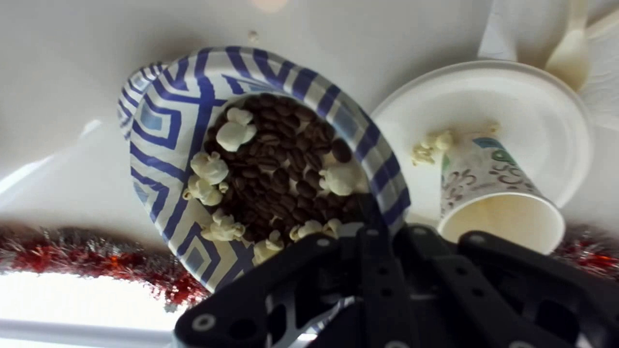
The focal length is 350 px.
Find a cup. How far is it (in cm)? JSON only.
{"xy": [510, 207], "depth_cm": 32.7}
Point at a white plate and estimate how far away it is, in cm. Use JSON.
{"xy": [474, 93], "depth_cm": 32.0}
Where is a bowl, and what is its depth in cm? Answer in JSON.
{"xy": [177, 93], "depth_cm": 16.4}
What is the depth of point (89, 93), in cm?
40.6
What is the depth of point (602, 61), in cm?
29.1
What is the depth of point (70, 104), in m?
0.420
